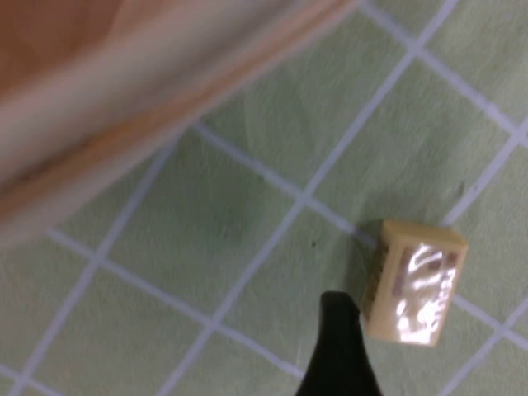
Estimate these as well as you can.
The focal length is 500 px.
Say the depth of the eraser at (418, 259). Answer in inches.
I'd estimate 5.5in.
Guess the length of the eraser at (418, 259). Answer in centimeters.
close to 3.5cm
